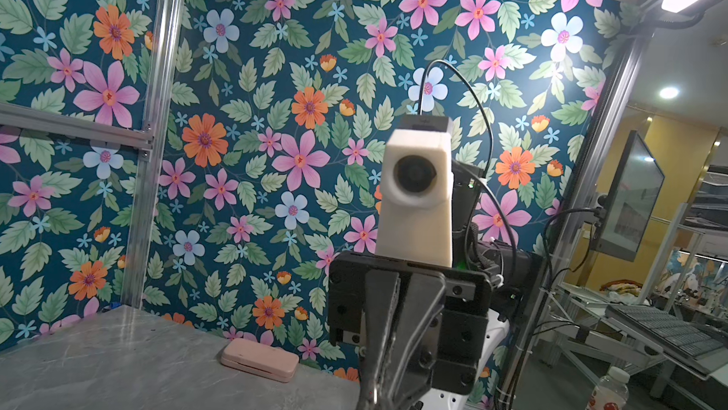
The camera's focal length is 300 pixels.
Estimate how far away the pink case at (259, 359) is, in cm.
67.5
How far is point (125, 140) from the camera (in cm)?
66.4
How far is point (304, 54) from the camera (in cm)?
69.3
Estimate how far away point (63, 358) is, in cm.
55.9
